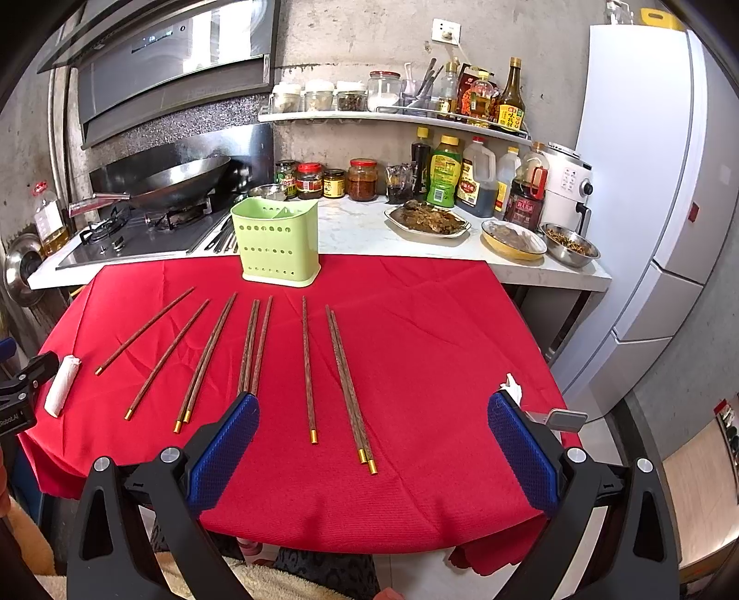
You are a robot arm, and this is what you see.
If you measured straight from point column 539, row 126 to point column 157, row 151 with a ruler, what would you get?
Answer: 139.5cm
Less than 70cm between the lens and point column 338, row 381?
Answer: yes
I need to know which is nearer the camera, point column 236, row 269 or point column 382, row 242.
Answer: point column 236, row 269
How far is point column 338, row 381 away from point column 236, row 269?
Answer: 33.4cm
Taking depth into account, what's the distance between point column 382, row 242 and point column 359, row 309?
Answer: 24.7cm
